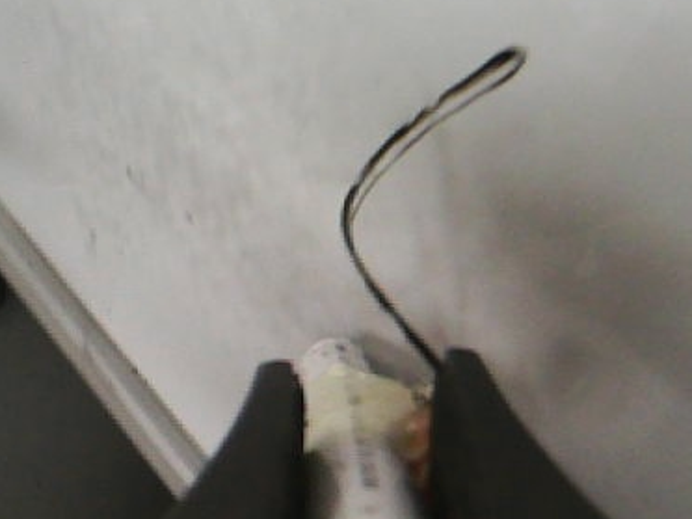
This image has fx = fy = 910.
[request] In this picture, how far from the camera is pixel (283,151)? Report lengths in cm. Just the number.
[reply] 20.2
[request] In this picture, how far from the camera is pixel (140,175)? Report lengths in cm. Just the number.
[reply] 24.0
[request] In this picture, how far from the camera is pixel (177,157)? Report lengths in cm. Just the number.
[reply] 22.8
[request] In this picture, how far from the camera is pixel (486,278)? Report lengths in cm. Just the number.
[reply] 17.6
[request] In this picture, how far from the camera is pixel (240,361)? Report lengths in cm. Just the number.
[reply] 23.7
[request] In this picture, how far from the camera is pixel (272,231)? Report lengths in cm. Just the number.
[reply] 21.3
